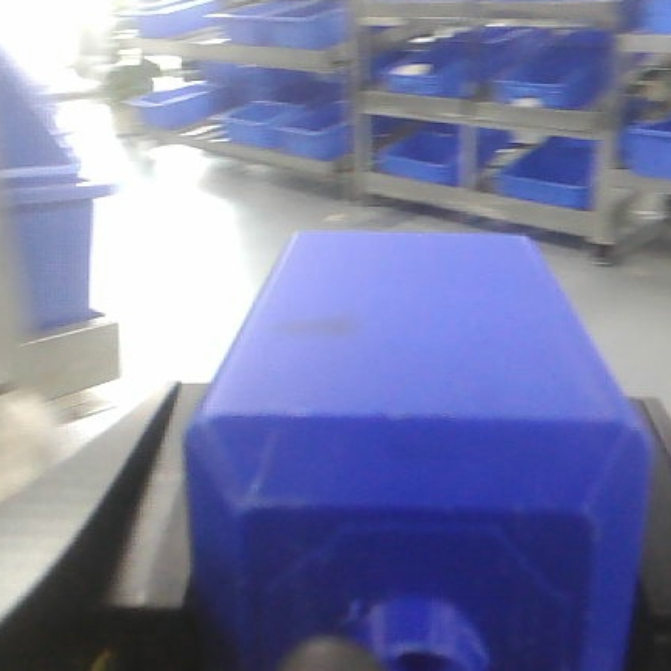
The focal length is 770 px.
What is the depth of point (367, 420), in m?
0.078
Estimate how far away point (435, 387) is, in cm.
8.3
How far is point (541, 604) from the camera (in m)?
0.075
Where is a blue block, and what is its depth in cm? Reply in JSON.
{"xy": [417, 449], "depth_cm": 7.6}
